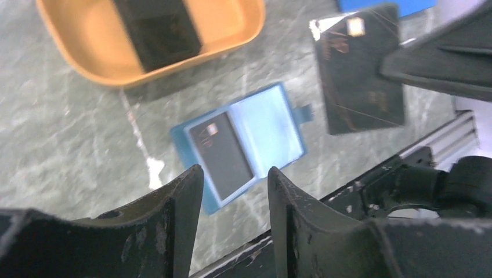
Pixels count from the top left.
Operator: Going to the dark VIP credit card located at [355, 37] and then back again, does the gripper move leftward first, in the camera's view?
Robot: No
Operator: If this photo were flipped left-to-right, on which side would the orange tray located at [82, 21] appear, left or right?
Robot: Right
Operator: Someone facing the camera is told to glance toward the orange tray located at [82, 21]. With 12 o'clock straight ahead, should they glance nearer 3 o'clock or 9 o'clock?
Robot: 3 o'clock
